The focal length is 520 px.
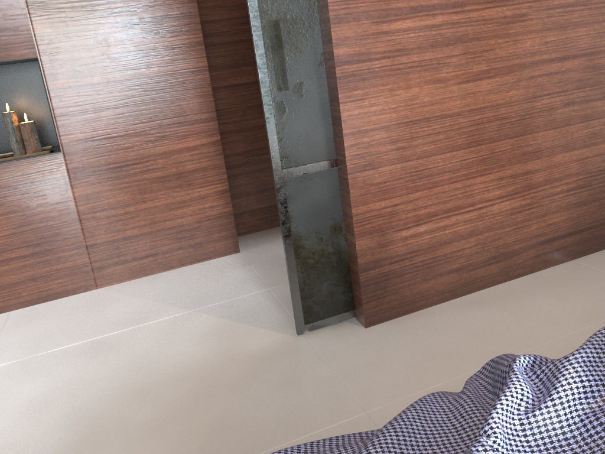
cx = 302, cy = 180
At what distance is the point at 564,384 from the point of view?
0.85 meters

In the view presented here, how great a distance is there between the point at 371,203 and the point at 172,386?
1.03 m

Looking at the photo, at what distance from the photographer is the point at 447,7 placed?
6.70 feet

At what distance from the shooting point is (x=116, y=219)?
294cm

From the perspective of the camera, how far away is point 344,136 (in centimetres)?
199

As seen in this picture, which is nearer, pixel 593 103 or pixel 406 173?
pixel 406 173

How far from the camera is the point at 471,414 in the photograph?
944mm

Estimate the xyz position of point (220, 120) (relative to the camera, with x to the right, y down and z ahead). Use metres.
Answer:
(-0.52, -0.38, 3.34)

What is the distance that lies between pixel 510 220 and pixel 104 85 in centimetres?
215

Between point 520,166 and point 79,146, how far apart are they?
2.22m

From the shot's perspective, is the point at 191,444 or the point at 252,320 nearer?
the point at 191,444

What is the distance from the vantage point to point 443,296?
2294 millimetres

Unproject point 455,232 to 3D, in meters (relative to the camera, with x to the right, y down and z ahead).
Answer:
(0.66, 0.22, 2.25)

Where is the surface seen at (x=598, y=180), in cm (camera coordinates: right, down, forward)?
(141, 0, 250)

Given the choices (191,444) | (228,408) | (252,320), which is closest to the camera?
(191,444)

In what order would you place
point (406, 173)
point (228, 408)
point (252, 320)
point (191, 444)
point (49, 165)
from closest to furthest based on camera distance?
point (191, 444)
point (228, 408)
point (406, 173)
point (252, 320)
point (49, 165)

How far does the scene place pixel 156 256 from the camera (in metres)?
3.05

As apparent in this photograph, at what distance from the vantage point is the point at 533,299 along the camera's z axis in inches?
87.6

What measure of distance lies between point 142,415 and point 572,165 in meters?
2.10

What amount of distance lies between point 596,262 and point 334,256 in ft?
4.25

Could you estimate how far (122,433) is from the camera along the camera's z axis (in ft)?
5.72

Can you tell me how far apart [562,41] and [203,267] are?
2.20 m

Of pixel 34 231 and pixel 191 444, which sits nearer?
pixel 191 444
